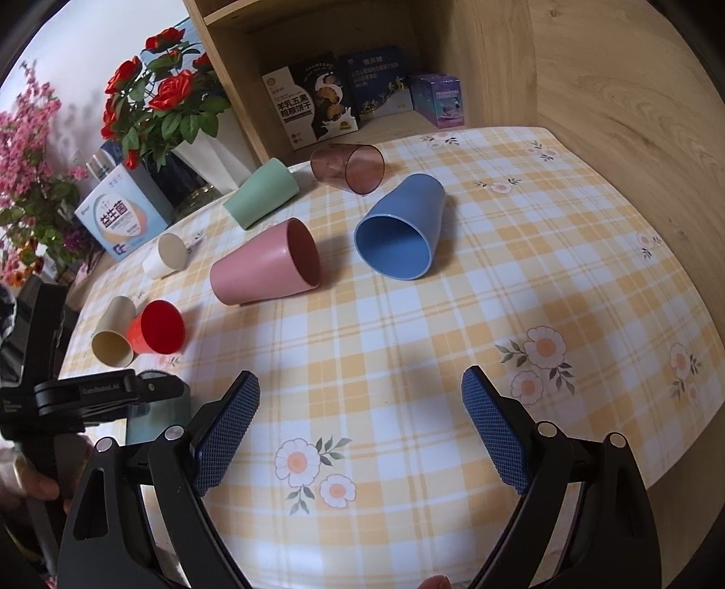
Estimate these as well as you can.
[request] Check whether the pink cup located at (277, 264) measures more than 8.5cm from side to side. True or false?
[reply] False.
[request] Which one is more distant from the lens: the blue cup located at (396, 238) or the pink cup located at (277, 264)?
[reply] The blue cup.
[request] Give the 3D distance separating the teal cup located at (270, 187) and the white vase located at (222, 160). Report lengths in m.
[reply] 0.17m.
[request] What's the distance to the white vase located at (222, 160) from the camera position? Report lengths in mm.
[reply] 429mm.
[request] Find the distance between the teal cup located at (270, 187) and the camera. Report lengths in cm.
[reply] 36cm.
